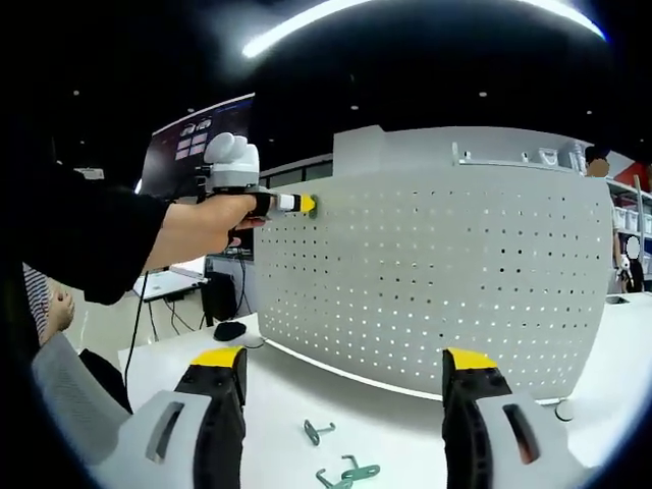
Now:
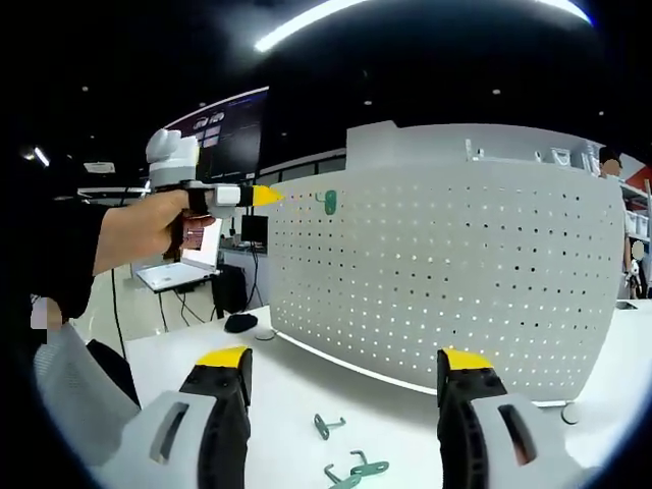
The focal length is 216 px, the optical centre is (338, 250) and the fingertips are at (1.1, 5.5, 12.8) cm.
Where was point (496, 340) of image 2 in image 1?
[484, 342]
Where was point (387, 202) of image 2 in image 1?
[371, 208]
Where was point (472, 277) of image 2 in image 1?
[456, 281]
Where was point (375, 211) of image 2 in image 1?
[358, 217]
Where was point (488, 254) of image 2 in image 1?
[472, 257]
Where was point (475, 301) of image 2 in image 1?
[460, 304]
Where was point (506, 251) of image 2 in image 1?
[491, 253]
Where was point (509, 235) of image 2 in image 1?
[493, 238]
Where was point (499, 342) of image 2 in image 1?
[487, 344]
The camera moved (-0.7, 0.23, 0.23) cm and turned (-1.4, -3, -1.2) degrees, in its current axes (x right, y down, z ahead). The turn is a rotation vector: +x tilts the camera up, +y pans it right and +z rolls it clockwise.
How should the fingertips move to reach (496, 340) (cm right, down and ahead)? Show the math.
Same point in image 1: (484, 342)
Lens distortion: too large to triangulate
Estimated depth ≈ 22.9 cm
Right of the camera ≈ 22.7 cm
Down from the camera ≈ 13.1 cm
From the fingertips = (right, down, depth) - fingertips = (22.7, 13.1, 22.9) - (1.1, 5.5, 12.8) = (21.6, 7.6, 10.1) cm
Between the fingers? no
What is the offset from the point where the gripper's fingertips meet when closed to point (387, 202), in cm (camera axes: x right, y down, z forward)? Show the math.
Same point in image 1: (371, 208)
Lens distortion: small
Without the rotation = (371, 208) rotated by (1.4, 3, 1.2) degrees = (384, 203)
Parallax in x = 384 - 387 = -3 px, too small to triangulate
Estimated depth ≈ 32.0 cm
Right of the camera ≈ 7.5 cm
Down from the camera ≈ -7.4 cm
From the fingertips = (right, down, depth) - fingertips = (7.5, -7.4, 32.0) - (1.1, 5.5, 12.8) = (6.4, -12.9, 19.2) cm
Between the fingers? no
